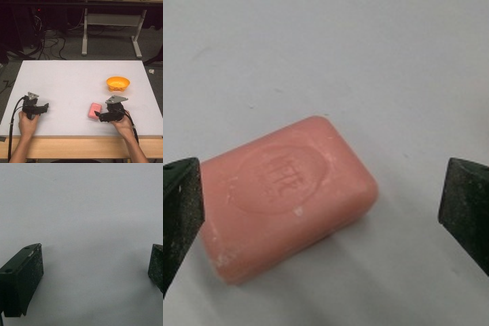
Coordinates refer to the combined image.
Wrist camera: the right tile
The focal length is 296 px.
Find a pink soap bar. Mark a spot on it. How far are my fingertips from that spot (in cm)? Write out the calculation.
Where the fingertips would meet: at (319, 185), depth ≈ 11.2 cm
Pink soap bar: at (284, 195), depth ≈ 12.5 cm
Ahead = object depth - fingertip depth = 12.5 - 11.2 = 1.3 cm
Right of the fingertips ≈ -1.4 cm
Down from the fingertips ≈ 0.5 cm
Total distance = √(ahead² + right² + down²) = √(1.3² + (-1.4)² + 0.5²) = 2.0 cm
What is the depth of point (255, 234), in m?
0.12
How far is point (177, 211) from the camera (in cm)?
7.9
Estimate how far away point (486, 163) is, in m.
0.16
